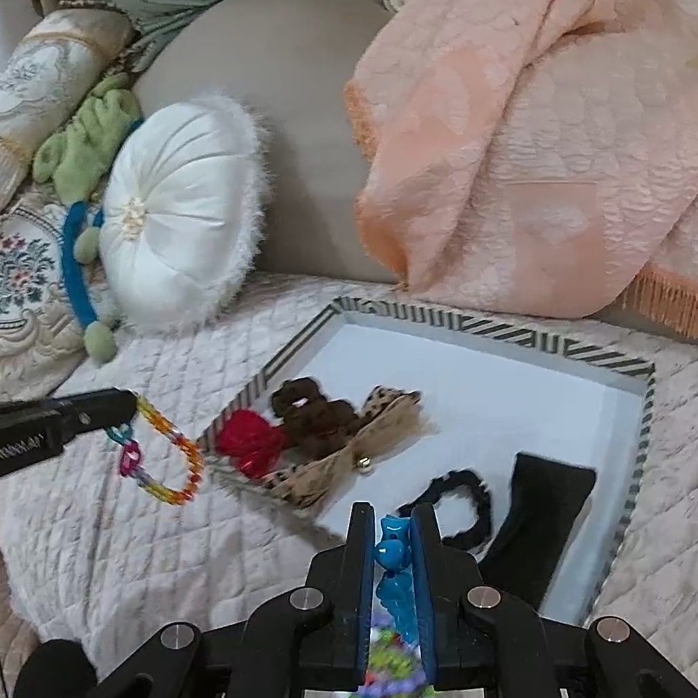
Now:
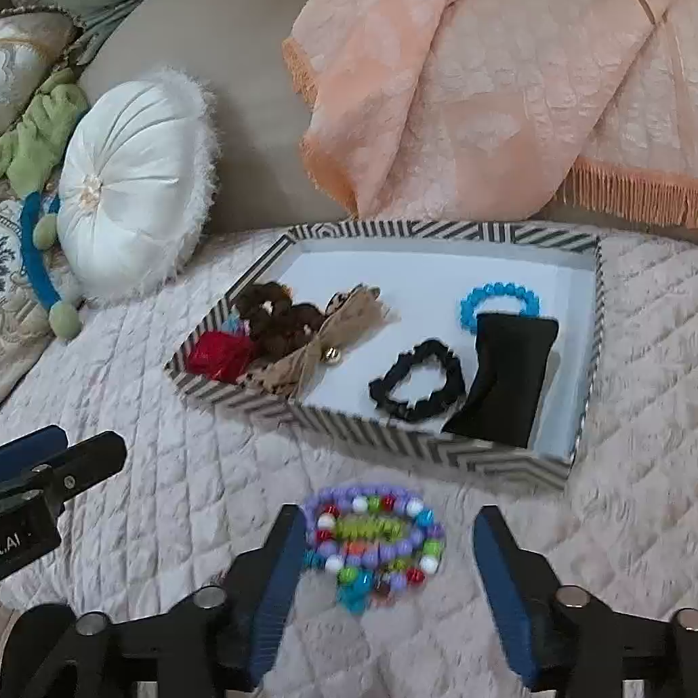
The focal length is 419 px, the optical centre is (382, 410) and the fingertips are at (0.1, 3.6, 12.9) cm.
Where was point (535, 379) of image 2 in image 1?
[562, 534]
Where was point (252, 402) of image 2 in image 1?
[279, 501]
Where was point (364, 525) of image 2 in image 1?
[375, 654]
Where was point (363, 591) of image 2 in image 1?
out of view
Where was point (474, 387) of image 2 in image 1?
[503, 529]
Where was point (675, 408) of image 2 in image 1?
[693, 569]
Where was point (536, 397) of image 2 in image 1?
[560, 549]
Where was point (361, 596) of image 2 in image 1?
out of view
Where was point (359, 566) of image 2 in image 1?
[365, 696]
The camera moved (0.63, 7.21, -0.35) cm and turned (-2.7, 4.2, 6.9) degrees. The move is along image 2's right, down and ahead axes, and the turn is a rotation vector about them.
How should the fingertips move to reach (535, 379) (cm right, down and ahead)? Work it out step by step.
In image 1: (562, 534)
Lens distortion: too large to triangulate
Estimated depth ≈ 22.6 cm
Right of the camera ≈ 8.6 cm
Down from the camera ≈ -1.8 cm
Offset = (right, down, depth) − fingertips = (8.6, -1.8, 22.6) − (0.1, 3.6, 12.9) = (8.5, -5.4, 9.7) cm
Would closing now pinch that exact spot? no
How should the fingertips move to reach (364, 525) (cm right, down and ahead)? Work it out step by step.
In image 1: (375, 654)
Lens distortion: too large to triangulate
Estimated depth ≈ 22.9 cm
Right of the camera = (x − centre x) × depth / focal length = (364 − 382) × 22.9 / 419 = -1.0 cm
Down from the camera = (y − centre y) × depth / focal length = (525 − 410) × 22.9 / 419 = 6.3 cm
Offset = (right, down, depth) − fingertips = (-1.0, 6.3, 22.9) − (0.1, 3.6, 12.9) = (-1.1, 2.7, 10.0) cm
Would closing now pinch that exact spot? no
